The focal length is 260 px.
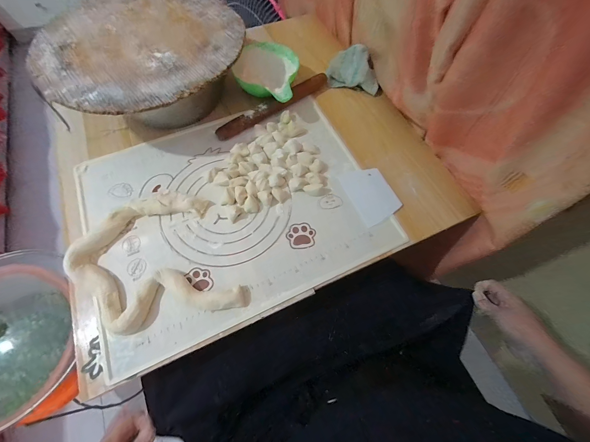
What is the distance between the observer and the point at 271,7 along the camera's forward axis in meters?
0.775

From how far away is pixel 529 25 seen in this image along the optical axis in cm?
31.2

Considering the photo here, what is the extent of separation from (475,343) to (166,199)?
0.564 m

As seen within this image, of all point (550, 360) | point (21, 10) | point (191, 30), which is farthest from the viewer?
point (21, 10)

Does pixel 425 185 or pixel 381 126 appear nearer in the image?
pixel 425 185

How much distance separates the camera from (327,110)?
1.870 feet

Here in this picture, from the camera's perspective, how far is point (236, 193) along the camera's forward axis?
45.9 cm

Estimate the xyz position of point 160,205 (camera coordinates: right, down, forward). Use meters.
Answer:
(-0.233, -0.026, 0.442)

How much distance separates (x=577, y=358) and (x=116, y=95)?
108.1 centimetres

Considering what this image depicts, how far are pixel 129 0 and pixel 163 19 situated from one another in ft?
0.336

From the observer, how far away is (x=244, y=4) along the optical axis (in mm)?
808

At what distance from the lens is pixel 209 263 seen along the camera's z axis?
1.371 ft

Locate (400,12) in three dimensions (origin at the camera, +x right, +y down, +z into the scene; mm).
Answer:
(187, -370, 453)

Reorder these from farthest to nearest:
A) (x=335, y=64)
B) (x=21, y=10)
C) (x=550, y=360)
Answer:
(x=21, y=10) > (x=335, y=64) > (x=550, y=360)

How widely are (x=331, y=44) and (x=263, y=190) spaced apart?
520 millimetres

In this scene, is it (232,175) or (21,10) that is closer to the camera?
(232,175)

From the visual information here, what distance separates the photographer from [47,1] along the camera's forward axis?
4.333ft

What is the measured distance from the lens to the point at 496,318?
1.312 ft

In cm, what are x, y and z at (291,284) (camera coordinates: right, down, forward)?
(-0.6, 10.1, 40.7)

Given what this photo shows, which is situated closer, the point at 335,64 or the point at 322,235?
the point at 322,235

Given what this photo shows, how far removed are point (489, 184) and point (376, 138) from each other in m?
0.221

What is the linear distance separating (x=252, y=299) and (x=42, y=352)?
484mm

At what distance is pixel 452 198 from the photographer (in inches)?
18.89
